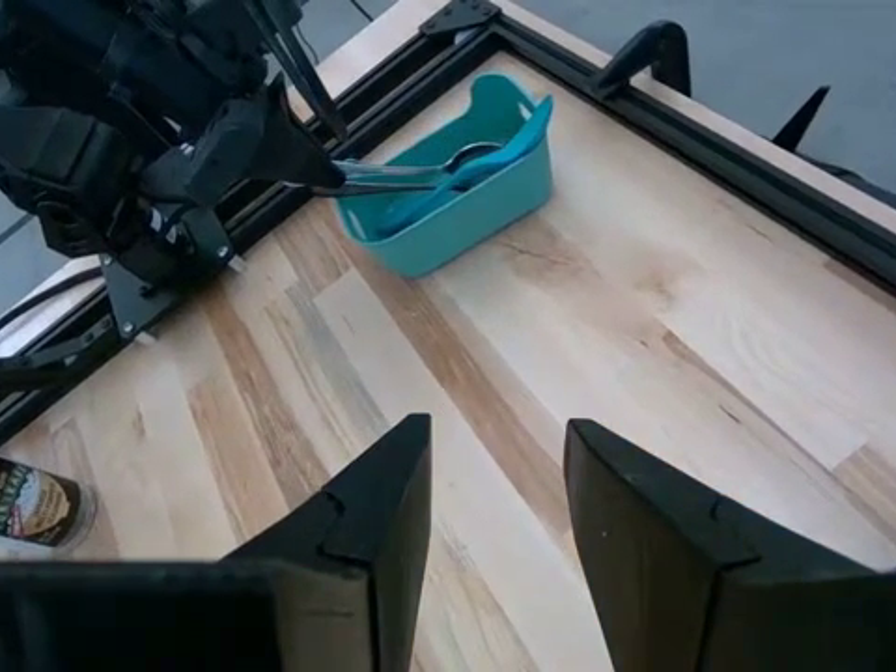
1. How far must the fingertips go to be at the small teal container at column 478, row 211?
33.1 centimeters.
